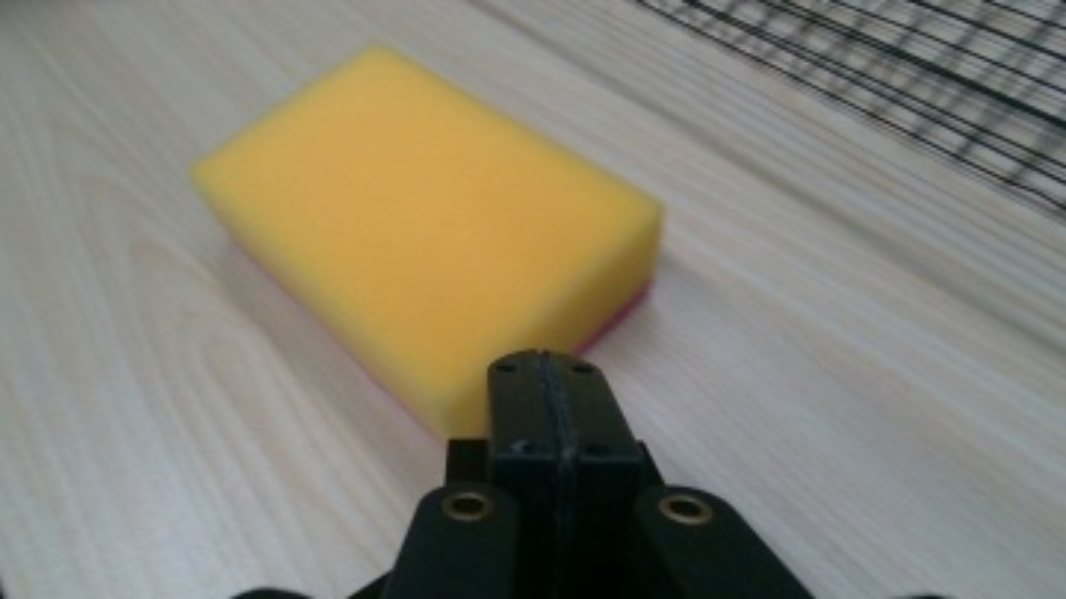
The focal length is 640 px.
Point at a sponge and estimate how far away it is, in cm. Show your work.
Position in the image: (426, 222)
Opposite edges: (325, 323), (521, 127)
Apparent span = sqrt((521 - 325)^2 + (323 - 127)^2) = 277 px
Real span ≈ 6.8 cm
Distance = focal length * real span / apparent span = 640 * 6.8 / 277 = 15.7 cm
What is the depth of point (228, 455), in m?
0.161
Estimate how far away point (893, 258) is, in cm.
16.1
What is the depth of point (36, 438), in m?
0.171
